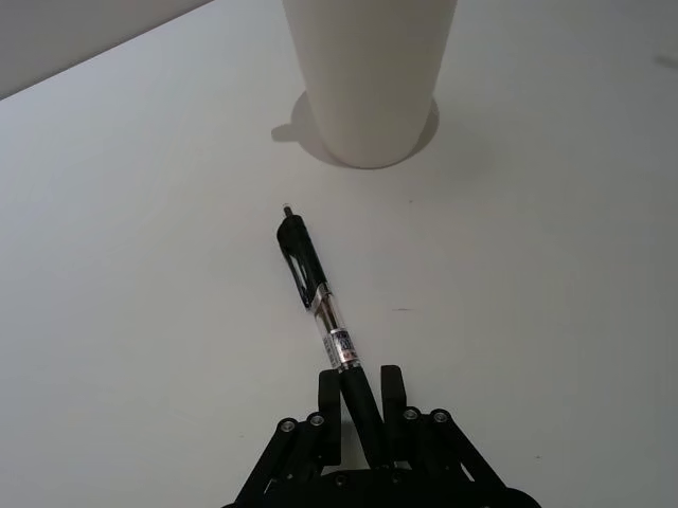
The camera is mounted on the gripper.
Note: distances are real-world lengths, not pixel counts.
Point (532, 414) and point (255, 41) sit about 25.9 cm from each other.
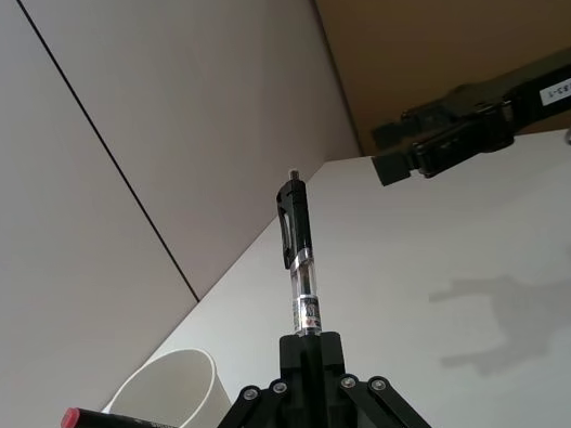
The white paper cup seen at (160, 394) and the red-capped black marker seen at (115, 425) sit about 6.2 cm from each other.
